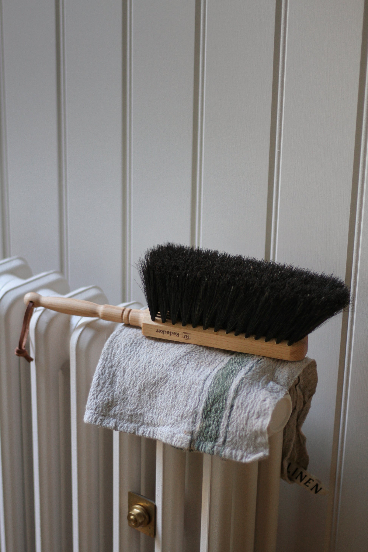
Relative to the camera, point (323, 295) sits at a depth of 64 cm.
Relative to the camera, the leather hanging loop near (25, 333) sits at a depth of 82 cm.
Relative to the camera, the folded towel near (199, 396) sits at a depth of 65 cm.
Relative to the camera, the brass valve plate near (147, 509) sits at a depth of 77 cm.
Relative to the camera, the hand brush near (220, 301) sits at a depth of 67 cm.
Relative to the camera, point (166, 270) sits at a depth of 69 cm.
